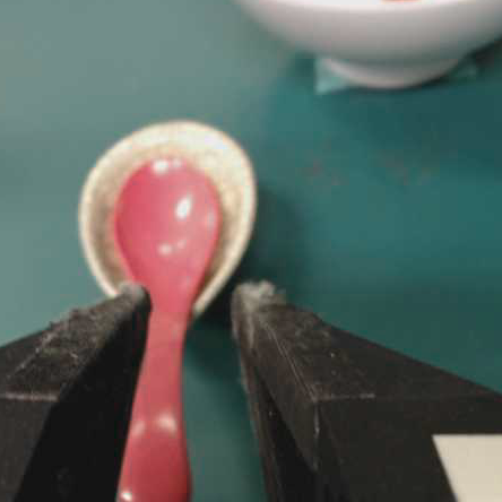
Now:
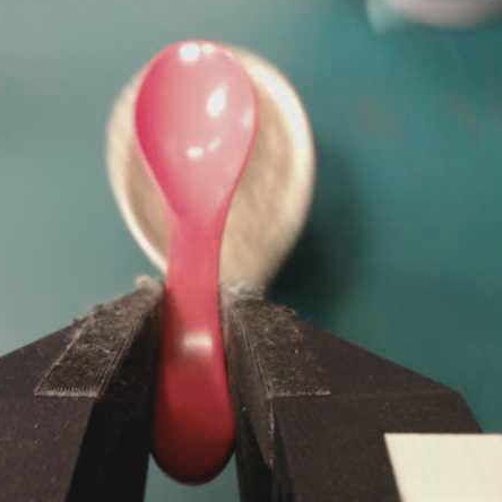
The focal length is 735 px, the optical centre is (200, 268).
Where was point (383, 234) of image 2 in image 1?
[325, 278]
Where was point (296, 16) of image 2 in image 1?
[252, 85]
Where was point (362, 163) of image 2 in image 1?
[307, 215]
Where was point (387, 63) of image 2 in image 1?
[331, 125]
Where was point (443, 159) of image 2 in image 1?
[379, 210]
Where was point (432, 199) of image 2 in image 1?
[369, 245]
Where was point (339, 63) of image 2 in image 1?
[289, 127]
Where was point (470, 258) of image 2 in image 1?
[401, 297]
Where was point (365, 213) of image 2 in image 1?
[310, 259]
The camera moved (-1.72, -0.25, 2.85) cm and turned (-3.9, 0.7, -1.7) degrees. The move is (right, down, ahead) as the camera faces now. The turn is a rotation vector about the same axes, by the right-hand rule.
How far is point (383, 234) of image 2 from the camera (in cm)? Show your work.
Match in image 1: (325, 278)
Lens distortion: small
Without the rotation = (325, 278) rotated by (3.9, -0.7, 1.7) degrees = (316, 232)
Parallax in x = 316 - 383 = -67 px
Pixels from centre = 316 - 200 = 116 px
Depth = (focal length × move right - pixels from centre × move ahead) / parallax = (735 × (-1.72) - 116 × 2.85) / (-67) = (-1264.2 - 330.6) / (-67) = -1594.8 / (-67) = 23.8 cm
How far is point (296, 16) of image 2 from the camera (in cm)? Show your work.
Match in image 1: (252, 85)
Lens distortion: small
Without the rotation = (252, 85) rotated by (3.9, -0.7, 1.7) degrees = (250, 33)
Parallax in x = 250 - 296 = -46 px
Pixels from centre = 250 - 200 = 50 px
Depth = (focal length × move right - pixels from centre × move ahead) / parallax = (735 × (-1.72) - 50 × 2.85) / (-46) = (-1264.2 - 142.5) / (-46) = -1406.7 / (-46) = 30.6 cm
